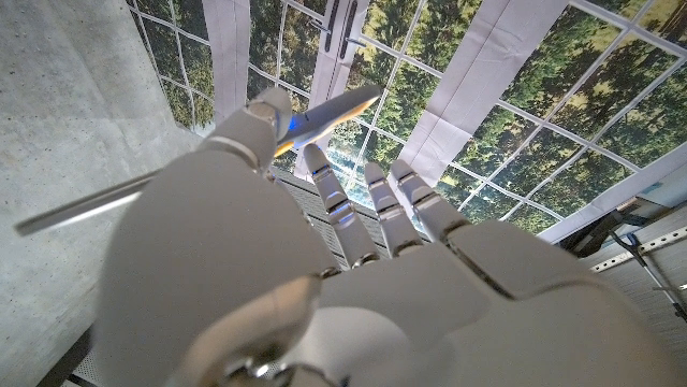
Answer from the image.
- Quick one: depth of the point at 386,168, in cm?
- About 81.7 centimeters
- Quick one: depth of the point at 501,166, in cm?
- About 70.4 centimeters
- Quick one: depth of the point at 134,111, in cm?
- About 100.5 centimeters
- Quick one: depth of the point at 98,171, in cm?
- About 94.6 centimeters
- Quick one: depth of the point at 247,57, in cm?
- About 76.7 centimeters
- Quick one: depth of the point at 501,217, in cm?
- About 81.4 centimeters
